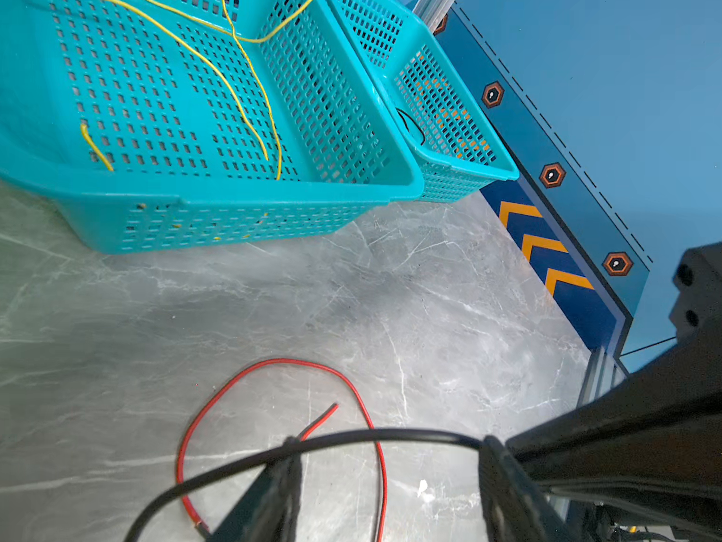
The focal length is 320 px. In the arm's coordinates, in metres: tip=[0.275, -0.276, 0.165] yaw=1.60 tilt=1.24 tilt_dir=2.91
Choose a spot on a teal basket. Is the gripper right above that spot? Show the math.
Teal basket: at (54, 62)
Going straight down, the gripper lands at: (245, 501)
Offset right in the image ≈ -0.216 m
Offset up in the image ≈ 0.249 m
Image right, in the arm's axes = (cos(yaw), sin(yaw)) = (cos(1.60), sin(1.60)) = (-0.029, 1.000)
Image up, in the arm's axes = (-sin(yaw), cos(yaw)) = (-1.000, -0.029)
Move = offset right * image right + offset up * image up = -0.216 * (-0.029, 1.000) + 0.249 * (-1.000, -0.029) = (-0.243, -0.223) m
New position = tip + move = (0.275, -0.276) + (-0.243, -0.223) = (0.032, -0.499) m
Distance to move = sqrt((-0.243)^2 + (-0.223)^2) = 0.330 m
Lined up (within 0.02 m)? 0.330 >= 0.02, so no
